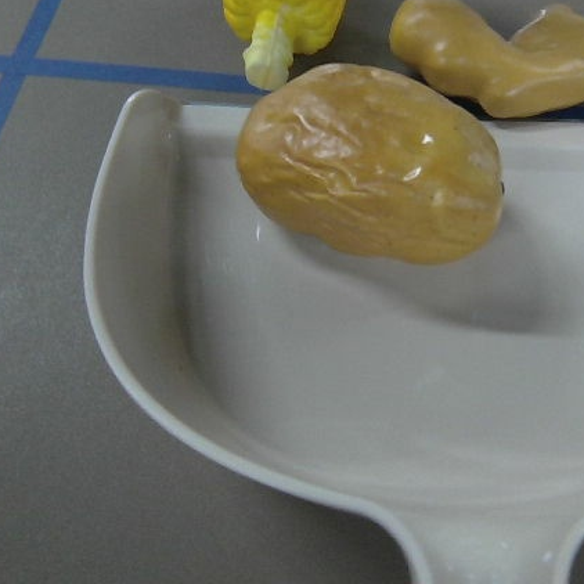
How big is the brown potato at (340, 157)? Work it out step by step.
Real size ≈ 8.6 cm
Endpoints: (239, 143), (499, 180)
Size in the image = √((499 − 239)² + (180 − 143)²) = 263 px
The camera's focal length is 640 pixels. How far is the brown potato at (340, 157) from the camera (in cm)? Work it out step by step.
Depth = focal length × real size / size in the image = 640 × 8.6 / 263 = 20.9 cm
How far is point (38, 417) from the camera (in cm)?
21.0
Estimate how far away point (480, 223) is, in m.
0.205
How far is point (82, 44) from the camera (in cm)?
28.9
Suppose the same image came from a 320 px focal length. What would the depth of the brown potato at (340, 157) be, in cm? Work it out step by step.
Depth = focal length × real size / size in the image = 320 × 8.6 / 263 = 10.5 cm
